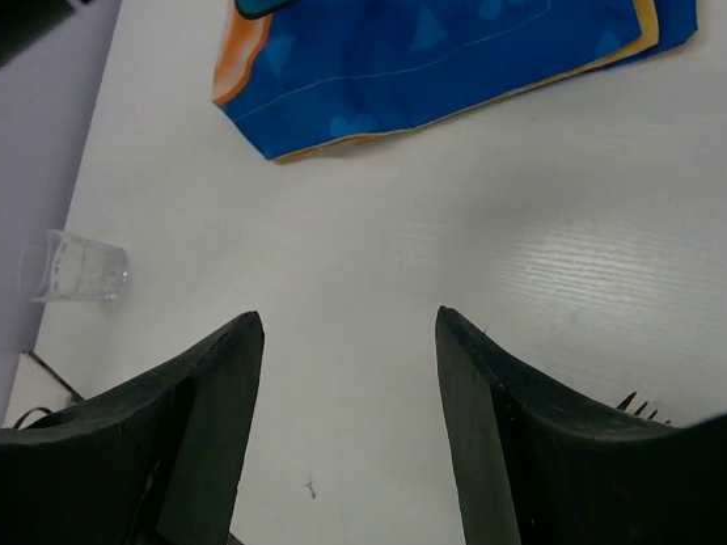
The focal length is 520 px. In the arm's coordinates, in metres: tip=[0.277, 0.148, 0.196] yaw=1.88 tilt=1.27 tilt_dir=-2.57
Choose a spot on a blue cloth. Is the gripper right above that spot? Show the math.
Blue cloth: pixel (414, 28)
Where the gripper would land: (561, 361)
Offset right in the picture ≈ -0.070 m
Offset up in the picture ≈ 0.241 m
Picture right, in the arm's axes = (cos(yaw), sin(yaw)) = (cos(1.88), sin(1.88)) = (-0.304, 0.953)
Picture up, in the arm's axes = (-sin(yaw), cos(yaw)) = (-0.953, -0.304)
Move = offset right × picture right + offset up × picture up = -0.070 × (-0.304, 0.953) + 0.241 × (-0.953, -0.304) = (-0.208, -0.140) m
New position = tip + move = (0.277, 0.148) + (-0.208, -0.140) = (0.069, 0.008) m
Length of the move = √((-0.208)² + (-0.140)²) = 0.251 m
Lined up (within 0.02 m)? 0.251 ≥ 0.02, so no
